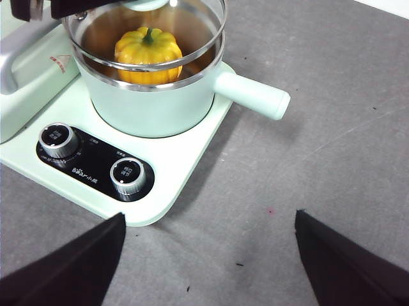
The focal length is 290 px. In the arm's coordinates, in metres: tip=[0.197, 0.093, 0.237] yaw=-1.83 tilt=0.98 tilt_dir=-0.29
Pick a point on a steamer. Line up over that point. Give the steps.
Steamer: pixel (152, 101)
Where the gripper would land: (199, 299)
Offset right in the picture: about -0.052 m
Offset up in the picture: about 0.152 m
Picture right, in the arm's axes = (cos(yaw), sin(yaw)) = (cos(-1.83), sin(-1.83)) = (-0.256, -0.967)
Picture up, in the arm's axes = (-sin(yaw), cos(yaw)) = (0.967, -0.256)
Move = offset right * picture right + offset up * picture up = -0.052 * (-0.256, -0.967) + 0.152 * (0.967, -0.256) = (0.160, 0.011) m
Target = tip + move = (0.197, 0.093) + (0.160, 0.011) = (0.357, 0.104) m
Length of the move = sqrt(0.160^2 + 0.011^2) = 0.160 m
Lined up already (within 0.02 m)? 0.160 >= 0.02, so no
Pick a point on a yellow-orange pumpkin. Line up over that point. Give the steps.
Yellow-orange pumpkin: pixel (147, 52)
Where the gripper would land: (199, 299)
Offset right in the picture: about -0.068 m
Offset up in the picture: about 0.236 m
Picture right, in the arm's axes = (cos(yaw), sin(yaw)) = (cos(-1.83), sin(-1.83)) = (-0.256, -0.967)
Picture up, in the arm's axes = (-sin(yaw), cos(yaw)) = (0.967, -0.256)
Move = offset right * picture right + offset up * picture up = -0.068 * (-0.256, -0.967) + 0.236 * (0.967, -0.256) = (0.246, 0.005) m
Target = tip + move = (0.197, 0.093) + (0.246, 0.005) = (0.443, 0.098) m
Length of the move = sqrt(0.246^2 + 0.005^2) = 0.246 m
Lined up already (within 0.02 m)? 0.246 >= 0.02, so no
